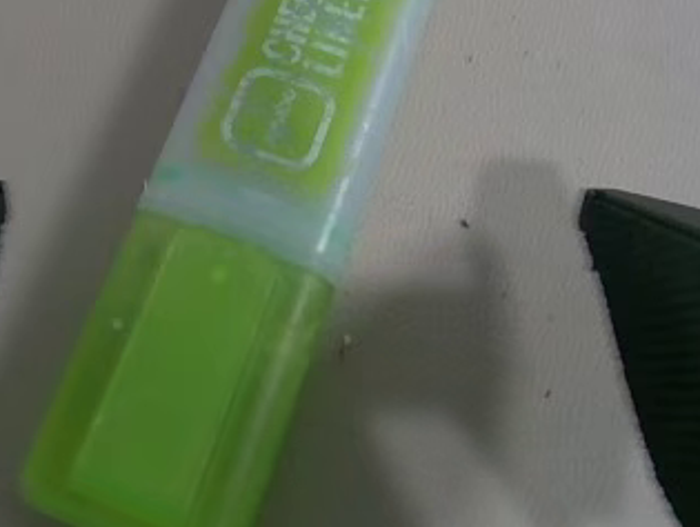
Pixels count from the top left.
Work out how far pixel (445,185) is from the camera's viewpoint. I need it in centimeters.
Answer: 12.0 cm or so.
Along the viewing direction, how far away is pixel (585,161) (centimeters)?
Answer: I'd estimate 12.4 cm.
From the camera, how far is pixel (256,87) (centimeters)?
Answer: I'd say 10.3 cm.
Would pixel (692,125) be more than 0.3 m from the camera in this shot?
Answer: no
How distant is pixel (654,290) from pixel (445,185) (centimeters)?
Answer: Looks like 3.5 cm.
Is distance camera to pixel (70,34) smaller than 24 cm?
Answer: yes
